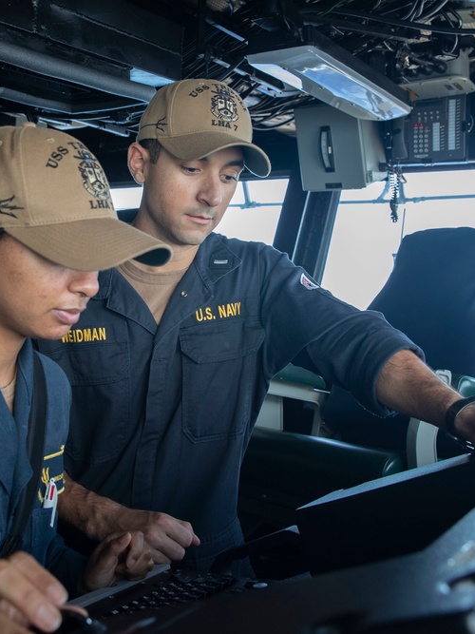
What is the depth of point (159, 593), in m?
0.97
